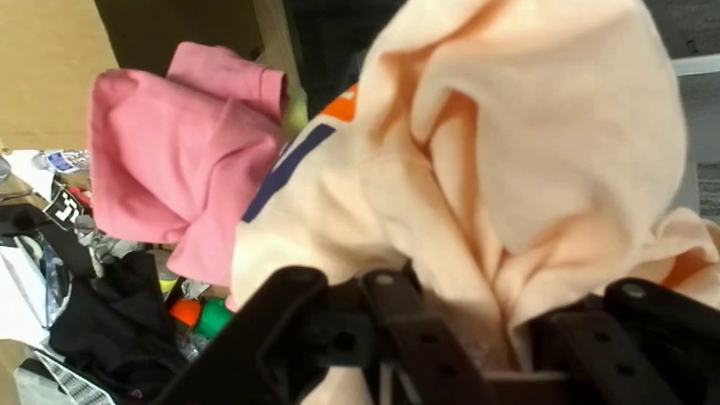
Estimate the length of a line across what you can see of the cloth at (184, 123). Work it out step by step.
Real span ≈ 12.4 cm
Edge pixels: (140, 241), (213, 47)
Span in the image = √((213 − 140)² + (241 − 47)²) = 207 px
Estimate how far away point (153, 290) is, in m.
0.890
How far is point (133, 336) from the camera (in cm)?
90.6
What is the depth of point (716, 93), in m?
0.259
